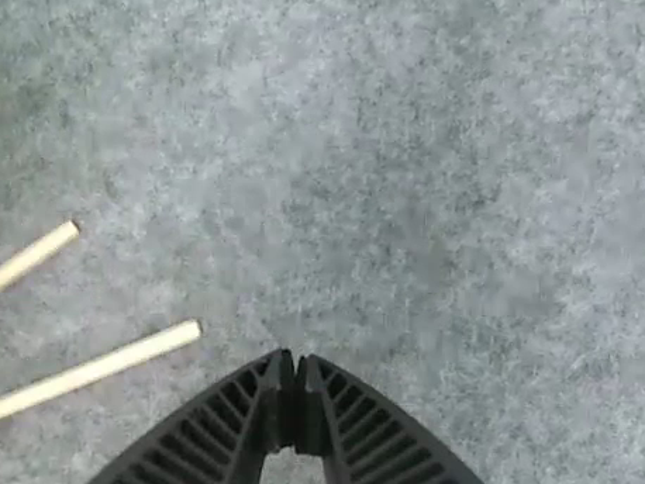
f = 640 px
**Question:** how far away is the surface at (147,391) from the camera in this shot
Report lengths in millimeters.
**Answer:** 197 mm

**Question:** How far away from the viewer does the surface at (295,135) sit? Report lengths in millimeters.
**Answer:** 206 mm

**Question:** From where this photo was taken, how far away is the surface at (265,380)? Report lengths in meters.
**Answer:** 0.125 m

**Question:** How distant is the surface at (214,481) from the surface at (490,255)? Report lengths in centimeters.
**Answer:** 12.4 cm

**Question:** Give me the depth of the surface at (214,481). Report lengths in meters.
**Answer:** 0.097 m

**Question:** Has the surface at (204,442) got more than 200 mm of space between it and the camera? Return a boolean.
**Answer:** false

